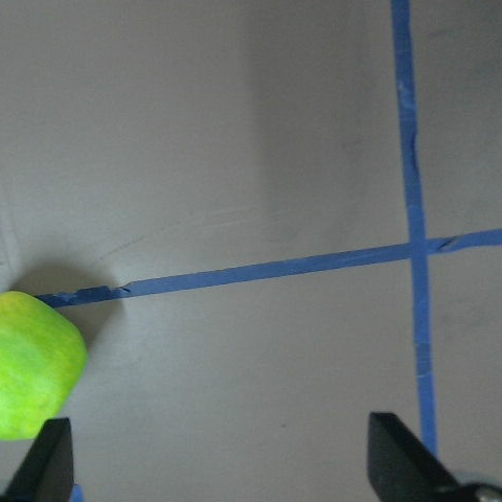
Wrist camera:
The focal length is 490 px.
Looking at the image, how far left or right of the fingertips is the green apple? Use a full sentence.
=> Lining my fingers up with the green apple takes a sideways move of 4.0 inches to the left.
What's the remaining forward stroke to the green apple? Use a full sentence.
=> The approach depth from the fingertips to the green apple is about 3.9 inches.
